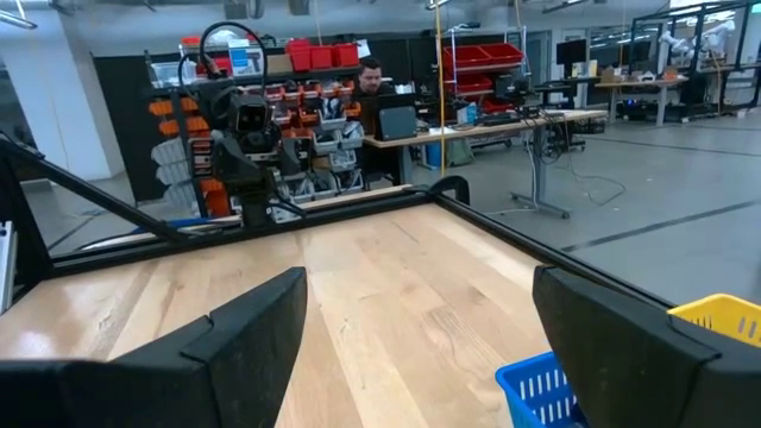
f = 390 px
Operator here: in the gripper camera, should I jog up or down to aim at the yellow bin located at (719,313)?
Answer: Move down in the image.
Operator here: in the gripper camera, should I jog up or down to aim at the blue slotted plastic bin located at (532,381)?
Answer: Move down in the image.
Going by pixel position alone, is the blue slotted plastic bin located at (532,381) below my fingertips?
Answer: Yes.
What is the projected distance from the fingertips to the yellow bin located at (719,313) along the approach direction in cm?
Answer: I'd say 16.6 cm.
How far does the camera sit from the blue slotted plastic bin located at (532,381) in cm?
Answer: It's 26.3 cm away.
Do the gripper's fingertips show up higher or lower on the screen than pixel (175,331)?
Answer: The gripper's fingertips are higher in the photo.
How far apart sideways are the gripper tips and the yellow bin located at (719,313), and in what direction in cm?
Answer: Around 26.2 cm to the right.
